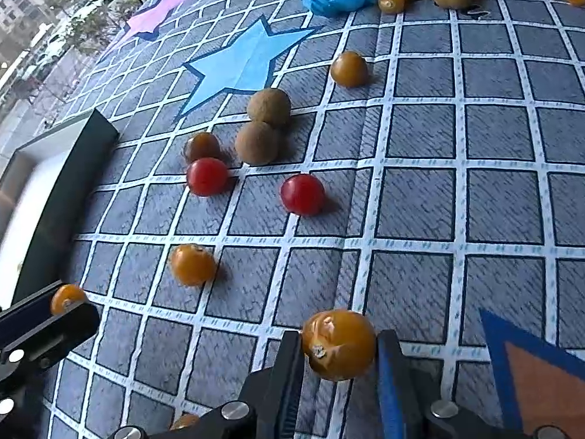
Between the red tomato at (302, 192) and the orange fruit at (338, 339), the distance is 3.0in.
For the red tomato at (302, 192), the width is 0.8in.
